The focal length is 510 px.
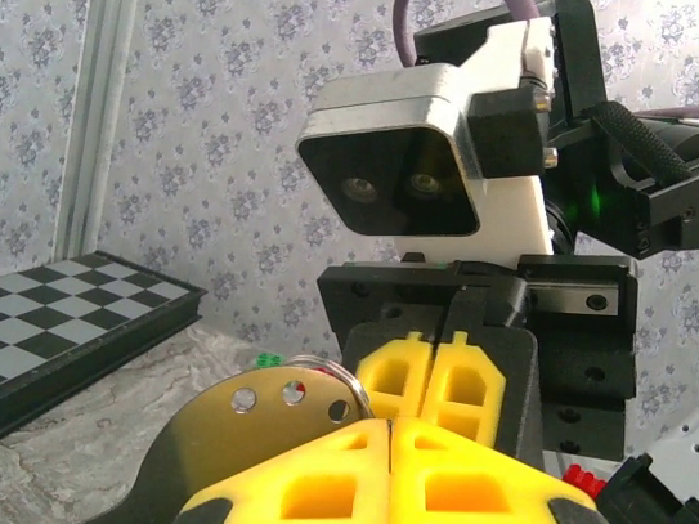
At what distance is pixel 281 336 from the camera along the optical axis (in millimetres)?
778

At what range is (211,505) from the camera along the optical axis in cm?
6.4

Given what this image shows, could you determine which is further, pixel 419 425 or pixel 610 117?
pixel 610 117

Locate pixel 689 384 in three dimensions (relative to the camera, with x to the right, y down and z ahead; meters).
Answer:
(0.460, 0.166, 0.653)

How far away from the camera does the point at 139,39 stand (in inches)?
28.64

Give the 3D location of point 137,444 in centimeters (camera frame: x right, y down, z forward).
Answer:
(-19.3, 16.7, 47.0)

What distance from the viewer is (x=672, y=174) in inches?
7.70

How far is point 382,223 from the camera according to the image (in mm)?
149

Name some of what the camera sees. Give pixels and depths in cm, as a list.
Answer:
- plate (238, 430): 10.6 cm

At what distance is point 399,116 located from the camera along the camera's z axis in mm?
116

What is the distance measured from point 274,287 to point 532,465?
0.660 m

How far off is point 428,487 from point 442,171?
7.5 centimetres

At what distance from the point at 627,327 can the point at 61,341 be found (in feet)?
1.724

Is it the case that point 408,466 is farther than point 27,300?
No

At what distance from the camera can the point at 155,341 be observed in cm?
62.7

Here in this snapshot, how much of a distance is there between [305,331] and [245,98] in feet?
1.138

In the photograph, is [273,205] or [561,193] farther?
[273,205]

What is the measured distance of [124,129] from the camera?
0.764 meters
